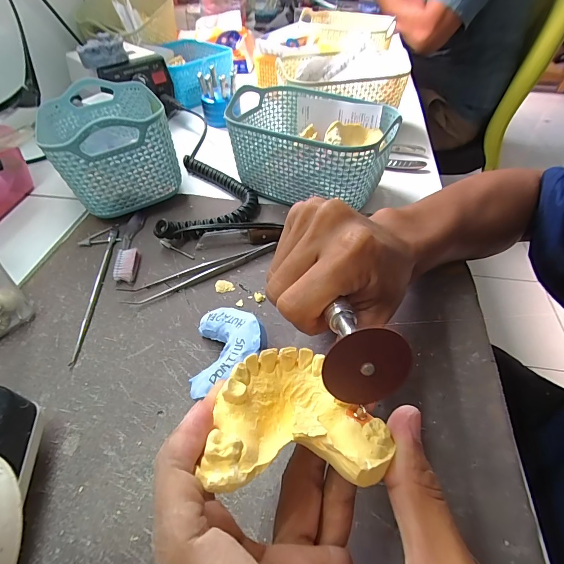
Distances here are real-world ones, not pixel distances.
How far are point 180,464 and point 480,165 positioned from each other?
4.298ft

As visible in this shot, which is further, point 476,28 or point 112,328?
point 476,28

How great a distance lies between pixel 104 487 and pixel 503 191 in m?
0.380

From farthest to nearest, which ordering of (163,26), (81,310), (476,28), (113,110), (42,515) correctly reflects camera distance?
(476,28) → (163,26) → (113,110) → (81,310) → (42,515)

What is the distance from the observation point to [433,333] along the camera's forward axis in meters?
0.261

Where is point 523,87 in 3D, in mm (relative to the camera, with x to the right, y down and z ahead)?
(663, -533, 933)

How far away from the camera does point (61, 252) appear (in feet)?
1.075

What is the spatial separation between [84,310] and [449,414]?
28.7 centimetres

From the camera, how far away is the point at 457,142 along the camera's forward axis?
3.839ft

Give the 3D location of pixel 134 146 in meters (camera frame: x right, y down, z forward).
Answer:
(-0.134, -0.123, 0.307)

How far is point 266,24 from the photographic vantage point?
915 mm

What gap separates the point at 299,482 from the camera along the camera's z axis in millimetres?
136

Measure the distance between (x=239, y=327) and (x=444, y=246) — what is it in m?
0.168

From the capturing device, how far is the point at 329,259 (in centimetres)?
16.3

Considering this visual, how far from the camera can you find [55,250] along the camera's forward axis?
33.0cm

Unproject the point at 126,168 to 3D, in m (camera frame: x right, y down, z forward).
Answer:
(-0.146, -0.106, 0.315)

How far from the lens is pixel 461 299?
28.5 cm

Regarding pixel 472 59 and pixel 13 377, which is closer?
pixel 13 377

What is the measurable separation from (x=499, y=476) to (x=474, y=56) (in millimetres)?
1143

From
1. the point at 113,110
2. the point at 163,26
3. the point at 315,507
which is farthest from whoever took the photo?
the point at 163,26

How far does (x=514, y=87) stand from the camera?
93.2 cm

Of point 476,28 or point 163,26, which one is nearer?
point 163,26

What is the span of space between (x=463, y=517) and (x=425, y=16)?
3.374 feet
